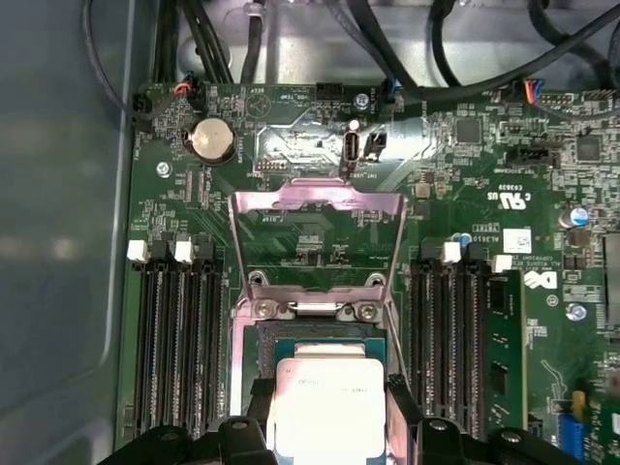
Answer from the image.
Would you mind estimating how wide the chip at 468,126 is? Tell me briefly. 1.2 centimetres wide.
